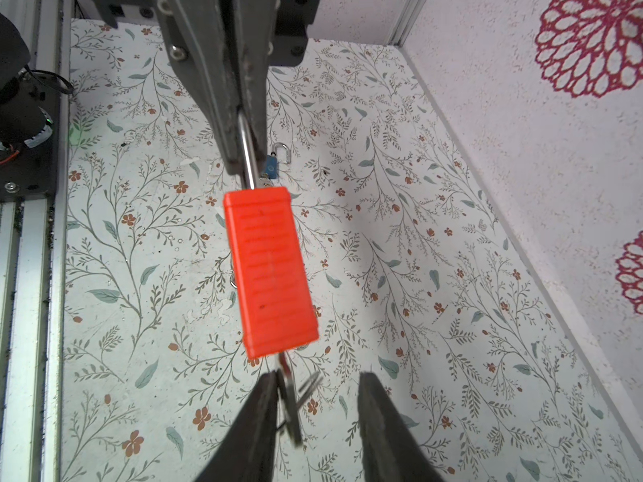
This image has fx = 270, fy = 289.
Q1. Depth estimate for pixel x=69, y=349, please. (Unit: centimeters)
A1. I'd say 28.5 centimetres.

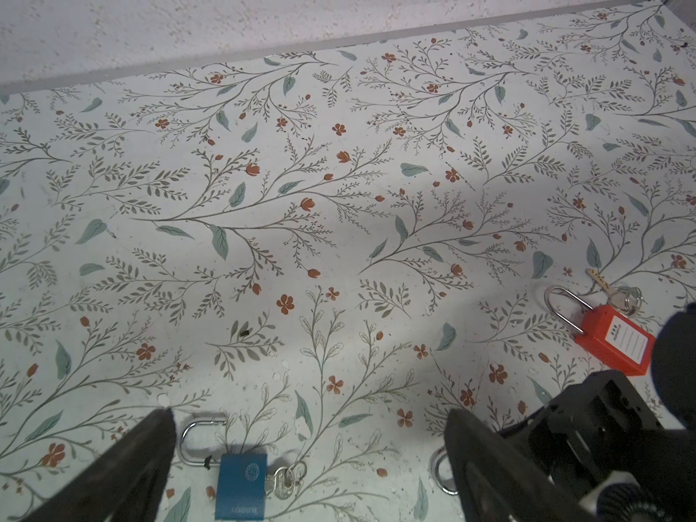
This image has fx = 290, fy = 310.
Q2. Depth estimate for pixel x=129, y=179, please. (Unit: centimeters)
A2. I'd say 29.2 centimetres.

